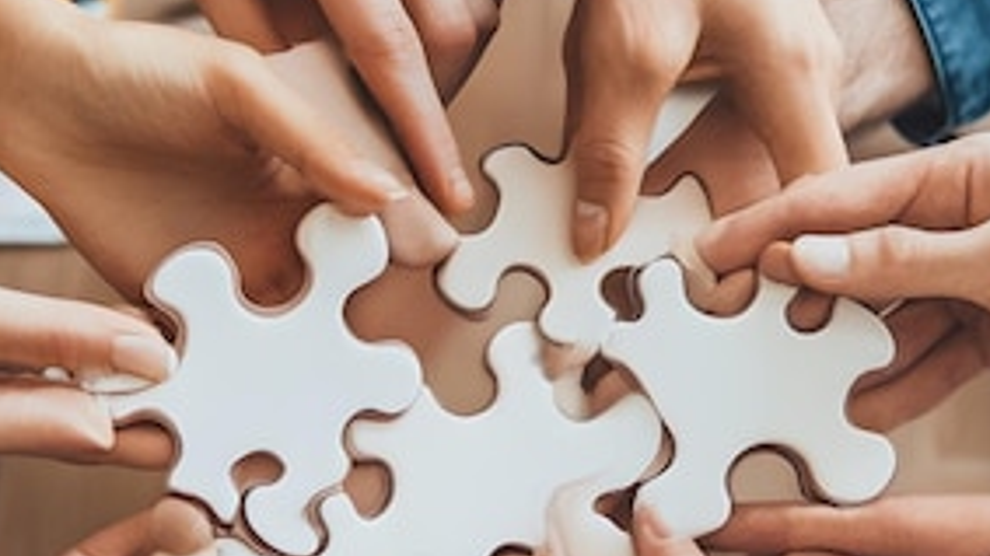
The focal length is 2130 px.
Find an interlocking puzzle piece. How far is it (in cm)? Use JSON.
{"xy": [274, 375], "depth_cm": 68.0}
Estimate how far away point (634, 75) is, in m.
0.71
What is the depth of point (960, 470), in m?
0.80
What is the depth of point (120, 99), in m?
0.72
